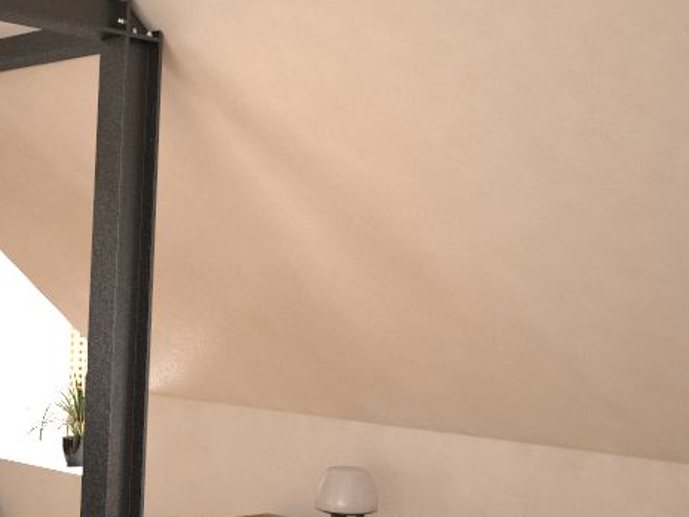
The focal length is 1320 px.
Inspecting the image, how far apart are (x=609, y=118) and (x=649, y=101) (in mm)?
138

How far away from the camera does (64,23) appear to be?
147 inches

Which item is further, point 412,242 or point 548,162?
point 412,242

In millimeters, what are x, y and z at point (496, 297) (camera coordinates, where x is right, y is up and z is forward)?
(485, -125, 4228)

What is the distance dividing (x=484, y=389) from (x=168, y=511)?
2.21 meters

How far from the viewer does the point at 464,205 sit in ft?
12.9

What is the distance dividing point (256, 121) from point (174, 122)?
0.38m

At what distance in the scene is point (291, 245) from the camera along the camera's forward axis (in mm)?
4617

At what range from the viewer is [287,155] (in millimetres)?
4174

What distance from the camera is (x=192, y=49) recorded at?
3974mm

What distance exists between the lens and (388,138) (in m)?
3.84

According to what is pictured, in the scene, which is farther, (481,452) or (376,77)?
(481,452)

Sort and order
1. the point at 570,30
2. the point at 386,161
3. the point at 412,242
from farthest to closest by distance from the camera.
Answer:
the point at 412,242
the point at 386,161
the point at 570,30

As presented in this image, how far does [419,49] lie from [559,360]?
1337mm

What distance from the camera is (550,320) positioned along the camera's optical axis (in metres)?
4.18

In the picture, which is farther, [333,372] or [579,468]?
[333,372]

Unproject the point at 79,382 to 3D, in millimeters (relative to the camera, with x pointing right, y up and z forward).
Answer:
(-1581, -739, 7803)

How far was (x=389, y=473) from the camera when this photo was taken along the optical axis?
5361 millimetres

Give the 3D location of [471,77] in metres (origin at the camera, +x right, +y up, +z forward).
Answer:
(0.33, 0.47, 3.45)

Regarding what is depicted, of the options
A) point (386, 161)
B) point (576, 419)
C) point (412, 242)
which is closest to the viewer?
point (386, 161)

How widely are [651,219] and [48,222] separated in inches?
111

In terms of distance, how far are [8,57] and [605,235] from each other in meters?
2.05

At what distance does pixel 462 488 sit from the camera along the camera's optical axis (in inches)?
201
